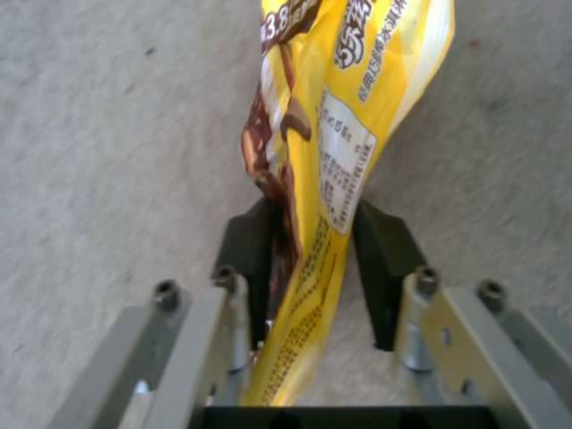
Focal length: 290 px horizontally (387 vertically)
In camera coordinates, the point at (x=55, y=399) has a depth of 14cm.
